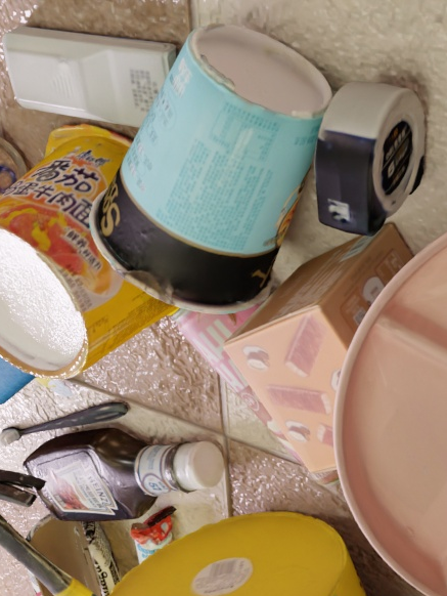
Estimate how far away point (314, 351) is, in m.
0.489
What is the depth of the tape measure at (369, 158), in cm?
46.4
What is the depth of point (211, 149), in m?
0.441
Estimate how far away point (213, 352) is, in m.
0.564
